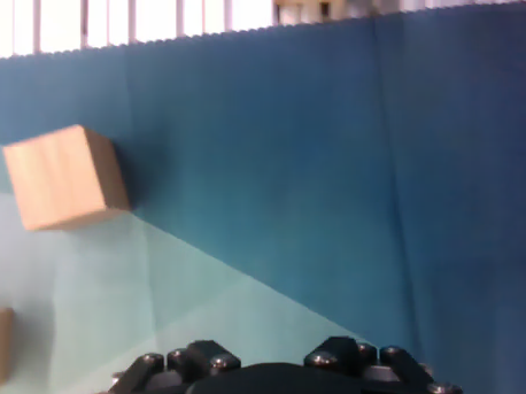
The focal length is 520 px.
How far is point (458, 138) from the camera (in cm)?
40.4
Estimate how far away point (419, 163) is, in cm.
40.4
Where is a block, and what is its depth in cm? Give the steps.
Location: (62, 162)
Endpoints: (15, 194), (117, 165)
Size in the image = sqrt((117 - 15)**2 + (194 - 165)**2) = 106 px
Actual size ~ 7.1 cm
Distance = focal length * actual size / size in the image = 520 * 7.1 / 106 = 34.8 cm
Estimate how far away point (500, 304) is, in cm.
40.1
